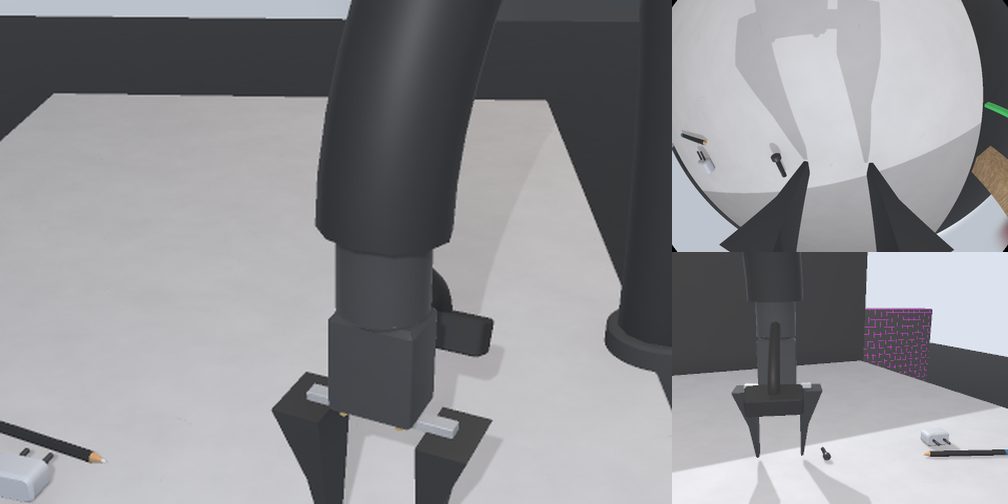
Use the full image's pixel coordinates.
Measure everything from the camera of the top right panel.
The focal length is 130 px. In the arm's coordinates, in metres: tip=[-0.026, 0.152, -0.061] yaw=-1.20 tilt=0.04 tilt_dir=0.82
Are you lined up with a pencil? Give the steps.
Pencil: pixel (696, 140)
Where the gripper would land: (838, 163)
Offset right in the picture ≈ -0.249 m
Offset up in the picture ≈ 0.010 m
Picture right, in the arm's axes = (cos(yaw), sin(yaw)) = (cos(-1.20), sin(-1.20)) = (0.362, -0.932)
Picture up, in the arm's axes = (-sin(yaw), cos(yaw)) = (0.932, 0.362)
Move = offset right × picture right + offset up × picture up = -0.249 × (0.362, -0.932) + 0.010 × (0.932, 0.362) = (-0.081, 0.236) m
Target = tip + move = (-0.026, 0.152) + (-0.081, 0.236) = (-0.107, 0.388) m
Length of the move = √((-0.081)² + 0.236²) = 0.250 m
Lined up (within 0.02 m)? 0.250 ≥ 0.02, so no
